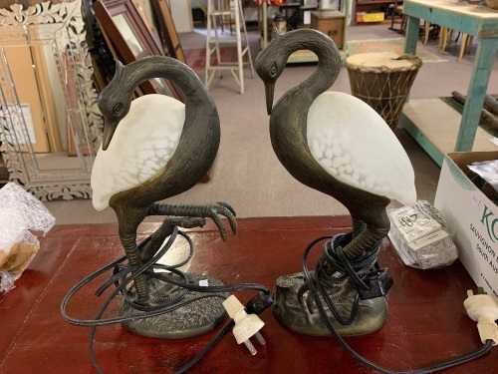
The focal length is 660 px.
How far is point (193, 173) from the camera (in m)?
0.811
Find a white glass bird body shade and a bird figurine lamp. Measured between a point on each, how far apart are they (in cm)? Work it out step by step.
White glass bird body shade: at (359, 147), depth ≈ 77.2 cm
Bird figurine lamp: at (340, 173), depth ≈ 77.9 cm
Gap in the image plane ≈ 3.7 cm
Depth gap = 77.9 - 77.2 = 0.7 cm
Total distance = sqrt(gap in the image plane^2 + depth gap^2) = sqrt(3.7^2 + 0.7^2) = 3.8 cm
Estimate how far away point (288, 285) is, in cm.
93.0
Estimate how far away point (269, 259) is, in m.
1.039
